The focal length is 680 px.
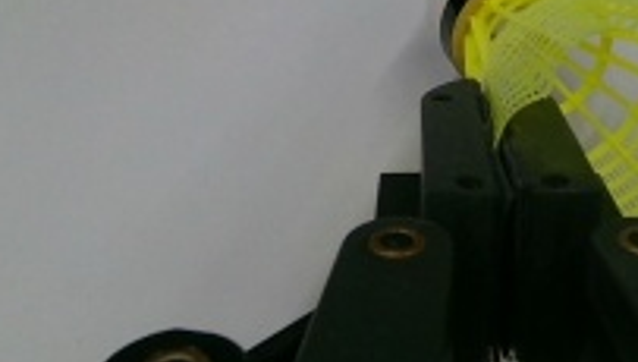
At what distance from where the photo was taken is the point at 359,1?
177mm

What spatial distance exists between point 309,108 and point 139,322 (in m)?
0.058

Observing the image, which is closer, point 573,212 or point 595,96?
point 573,212

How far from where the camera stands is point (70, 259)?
15.1cm

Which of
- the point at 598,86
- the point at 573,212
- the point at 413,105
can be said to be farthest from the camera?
the point at 413,105

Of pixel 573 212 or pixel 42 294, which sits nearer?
pixel 573 212

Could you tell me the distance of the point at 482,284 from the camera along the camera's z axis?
0.261 feet

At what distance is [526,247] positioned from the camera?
77mm

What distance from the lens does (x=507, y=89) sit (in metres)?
0.102

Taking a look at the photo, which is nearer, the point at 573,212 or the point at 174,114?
the point at 573,212

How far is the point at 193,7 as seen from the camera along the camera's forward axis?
0.607 feet

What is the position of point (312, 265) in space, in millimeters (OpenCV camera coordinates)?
(-1, 17, 140)

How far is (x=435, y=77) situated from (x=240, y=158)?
0.049 meters

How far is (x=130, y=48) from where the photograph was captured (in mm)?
181

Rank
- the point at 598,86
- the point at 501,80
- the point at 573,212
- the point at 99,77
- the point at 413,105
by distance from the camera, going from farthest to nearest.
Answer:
the point at 99,77 → the point at 413,105 → the point at 598,86 → the point at 501,80 → the point at 573,212

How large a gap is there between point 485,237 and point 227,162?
8.8cm

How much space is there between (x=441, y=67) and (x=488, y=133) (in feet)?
0.224

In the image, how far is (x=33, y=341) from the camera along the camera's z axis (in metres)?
0.143

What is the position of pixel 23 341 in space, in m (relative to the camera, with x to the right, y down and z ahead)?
(-0.055, 0.030, 0.144)

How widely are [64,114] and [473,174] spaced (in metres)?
0.120

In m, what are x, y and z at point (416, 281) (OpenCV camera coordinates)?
(0.010, 0.010, 0.068)

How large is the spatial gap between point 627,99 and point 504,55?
0.046 m

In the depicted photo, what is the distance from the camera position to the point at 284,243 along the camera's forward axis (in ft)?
0.473
